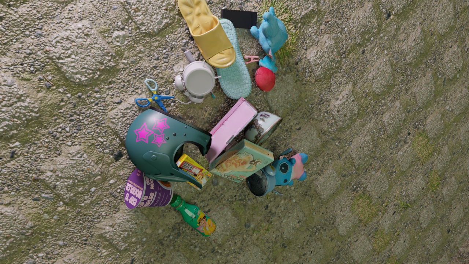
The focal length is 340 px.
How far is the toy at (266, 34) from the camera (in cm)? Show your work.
Edge pixels: (250, 28), (275, 60)
True span ~ 13.7 cm
Apparent span = sqrt((275 - 250)**2 + (60 - 28)**2) = 41 px
Distance from the camera = focal length * true span / apparent span = 340 * 13.7 / 41 = 113.6 cm
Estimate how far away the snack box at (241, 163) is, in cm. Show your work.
Edge pixels: (209, 170), (273, 153)
True span ~ 23.7 cm
Apparent span = sqrt((273 - 209)**2 + (170 - 153)**2) = 66 px
Distance from the camera = focal length * true span / apparent span = 340 * 23.7 / 66 = 122.1 cm
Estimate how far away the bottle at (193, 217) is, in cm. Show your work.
Edge pixels: (172, 197), (213, 232)
True span ~ 19.3 cm
Apparent span = sqrt((213 - 172)**2 + (232 - 197)**2) = 54 px
Distance from the camera = focal length * true span / apparent span = 340 * 19.3 / 54 = 121.5 cm
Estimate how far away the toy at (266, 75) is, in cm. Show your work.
Edge pixels: (268, 55), (262, 90)
True span ~ 13.0 cm
Apparent span = sqrt((268 - 262)**2 + (90 - 55)**2) = 36 px
Distance from the camera = focal length * true span / apparent span = 340 * 13.0 / 36 = 122.8 cm
